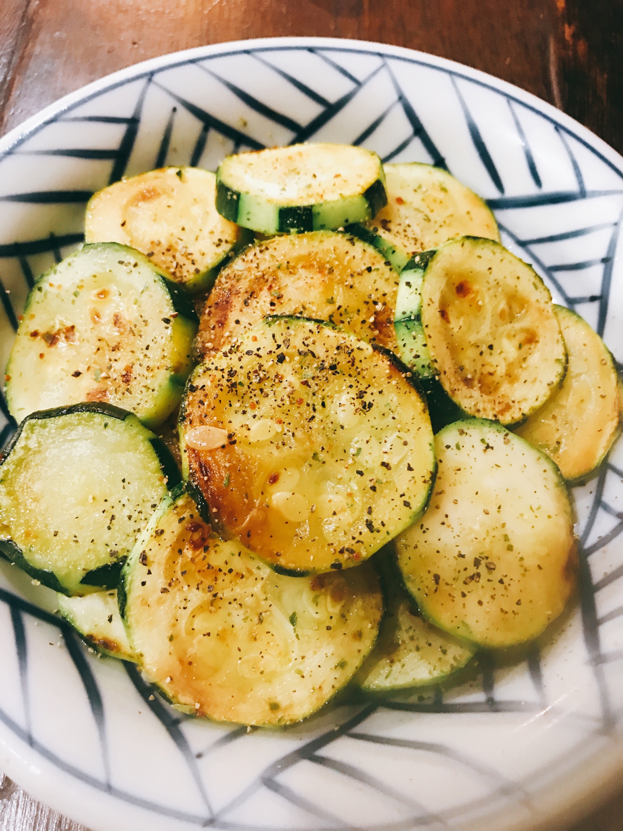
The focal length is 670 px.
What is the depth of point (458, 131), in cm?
18.2
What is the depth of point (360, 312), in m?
0.155
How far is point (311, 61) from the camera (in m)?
0.185
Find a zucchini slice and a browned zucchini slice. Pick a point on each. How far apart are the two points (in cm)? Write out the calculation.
Zucchini slice: at (240, 623), depth ≈ 13.4 cm
Browned zucchini slice: at (307, 444), depth ≈ 13.3 cm
Offset across the image ≈ 3.8 cm
Depth offset = 13.4 − 13.3 = 0.1 cm
Straight-line distance = √(offset across the image² + depth offset²) = √(3.8² + 0.1²) = 3.8 cm
